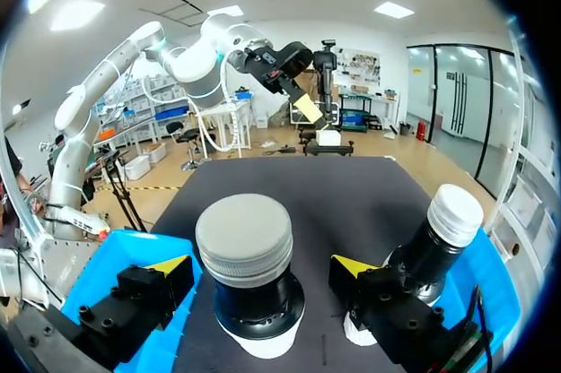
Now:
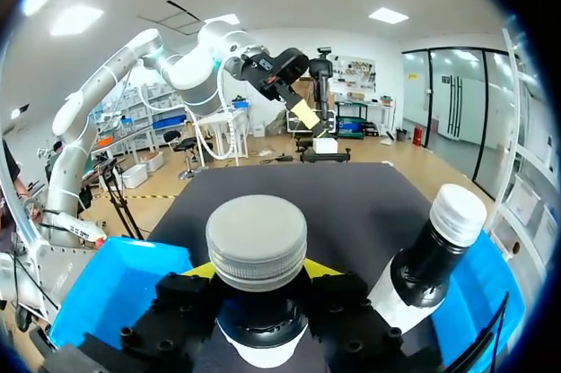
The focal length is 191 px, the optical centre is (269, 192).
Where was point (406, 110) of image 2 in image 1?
[410, 105]
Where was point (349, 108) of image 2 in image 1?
[353, 101]
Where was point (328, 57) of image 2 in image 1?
[333, 50]
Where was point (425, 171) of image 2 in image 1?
[428, 167]
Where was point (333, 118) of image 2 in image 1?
[336, 111]
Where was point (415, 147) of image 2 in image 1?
[418, 142]
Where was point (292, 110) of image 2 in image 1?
[295, 104]
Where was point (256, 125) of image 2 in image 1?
[259, 117]
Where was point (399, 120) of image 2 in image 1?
[403, 114]
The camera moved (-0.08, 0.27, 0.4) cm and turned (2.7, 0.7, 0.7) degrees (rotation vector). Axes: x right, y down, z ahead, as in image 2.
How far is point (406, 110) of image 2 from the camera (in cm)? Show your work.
In image 1: (410, 105)
Lens distortion: too large to triangulate
Depth ≈ 349.4 cm
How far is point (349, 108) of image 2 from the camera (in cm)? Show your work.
In image 1: (353, 101)
Lens distortion: too large to triangulate
Depth ≈ 355.9 cm
